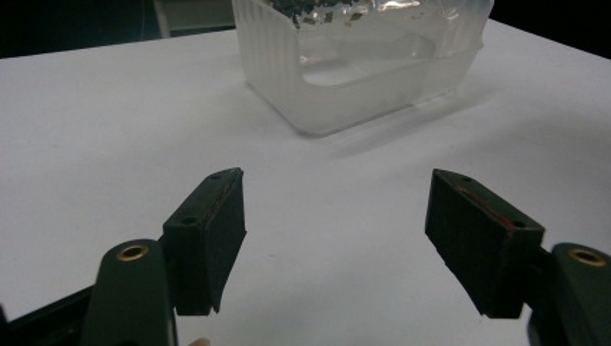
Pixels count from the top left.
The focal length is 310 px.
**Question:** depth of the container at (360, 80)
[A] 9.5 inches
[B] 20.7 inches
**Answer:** A

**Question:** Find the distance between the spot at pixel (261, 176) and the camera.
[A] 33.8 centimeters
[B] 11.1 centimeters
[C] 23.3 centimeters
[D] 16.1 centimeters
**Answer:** C

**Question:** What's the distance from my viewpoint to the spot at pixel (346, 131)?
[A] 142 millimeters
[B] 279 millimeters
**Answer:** B

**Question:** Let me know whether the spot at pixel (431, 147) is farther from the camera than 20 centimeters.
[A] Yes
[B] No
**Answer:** A

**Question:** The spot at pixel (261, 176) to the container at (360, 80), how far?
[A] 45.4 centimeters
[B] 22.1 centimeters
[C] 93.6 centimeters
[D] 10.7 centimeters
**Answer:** D

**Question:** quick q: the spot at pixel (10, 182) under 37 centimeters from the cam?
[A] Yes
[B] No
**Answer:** A

